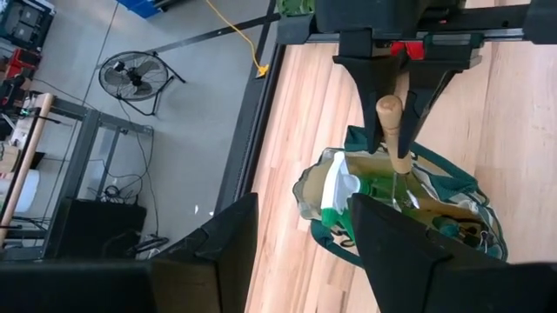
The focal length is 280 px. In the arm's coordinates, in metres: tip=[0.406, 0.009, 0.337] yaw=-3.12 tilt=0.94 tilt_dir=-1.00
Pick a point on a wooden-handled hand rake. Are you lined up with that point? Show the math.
Wooden-handled hand rake: at (393, 130)
Spot straight below the gripper: (440, 258)
Error right in the picture: about 0.019 m (as if seen from straight overhead; perspective puts the point's pixel left of the landing spot)
Error up in the picture: about 0.071 m
Picture right, in the arm's axes = (cos(yaw), sin(yaw)) = (cos(-3.12), sin(-3.12)) = (-1.000, -0.022)
Picture up, in the arm's axes = (-sin(yaw), cos(yaw)) = (0.022, -1.000)
Move = error right * picture right + error up * picture up = 0.019 * (-1.000, -0.022) + 0.071 * (0.022, -1.000) = (-0.017, -0.071) m
Target = tip + move = (0.406, 0.009) + (-0.017, -0.071) = (0.389, -0.062) m
Distance to move = sqrt((-0.017)^2 + (-0.071)^2) = 0.073 m
Lined up (within 0.02 m)? 0.073 >= 0.02, so no
